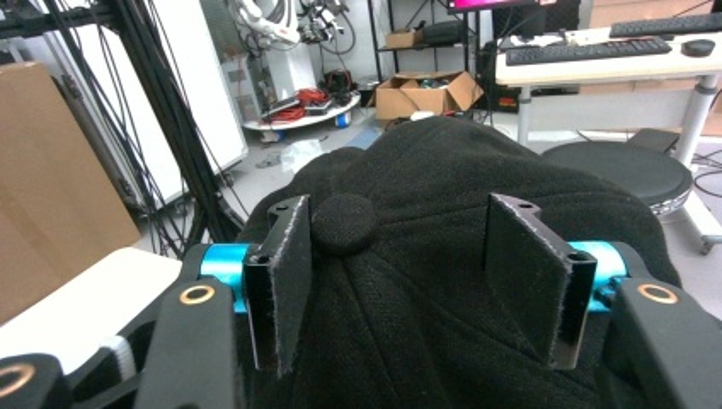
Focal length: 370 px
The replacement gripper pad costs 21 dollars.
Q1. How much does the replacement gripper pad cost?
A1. 21 dollars

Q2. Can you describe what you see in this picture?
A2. My two gripper jaws are positioned over a black fabric item with a round button on it, in a cluttered workspace with a desk, a round stool, cardboard boxes and cables.

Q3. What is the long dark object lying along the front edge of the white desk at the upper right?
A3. It is a computer keyboard.

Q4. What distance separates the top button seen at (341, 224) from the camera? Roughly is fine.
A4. 10 cm

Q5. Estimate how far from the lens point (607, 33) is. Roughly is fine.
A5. 130 cm

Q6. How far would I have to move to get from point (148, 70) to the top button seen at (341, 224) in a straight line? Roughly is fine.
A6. 126 cm

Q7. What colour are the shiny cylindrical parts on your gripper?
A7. They are bright blue.

